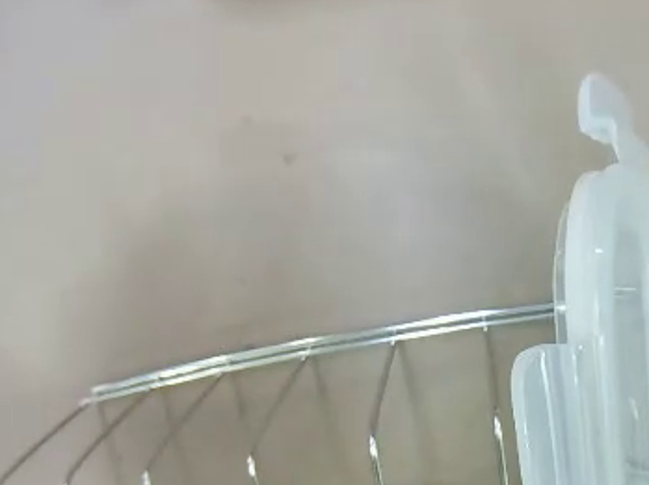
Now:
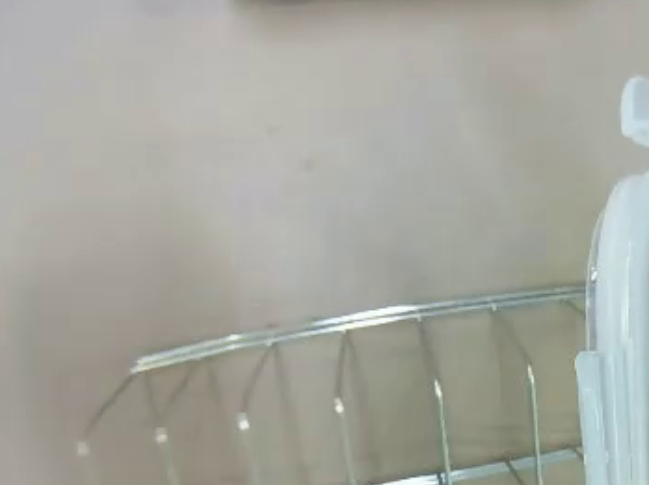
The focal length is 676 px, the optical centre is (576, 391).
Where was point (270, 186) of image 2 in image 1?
[245, 186]
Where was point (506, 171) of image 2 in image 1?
[528, 158]
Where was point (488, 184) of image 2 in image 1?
[505, 174]
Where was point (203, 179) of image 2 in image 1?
[171, 180]
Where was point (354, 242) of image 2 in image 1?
[344, 249]
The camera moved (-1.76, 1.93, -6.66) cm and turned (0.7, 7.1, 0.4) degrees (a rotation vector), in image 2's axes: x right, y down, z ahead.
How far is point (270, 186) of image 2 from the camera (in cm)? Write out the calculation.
Match in image 1: (245, 186)
Lens distortion: too large to triangulate
Estimated depth: about 29.4 cm
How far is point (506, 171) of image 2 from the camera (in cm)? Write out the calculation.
Match in image 1: (528, 158)
Lens distortion: too large to triangulate
Estimated depth: about 32.5 cm
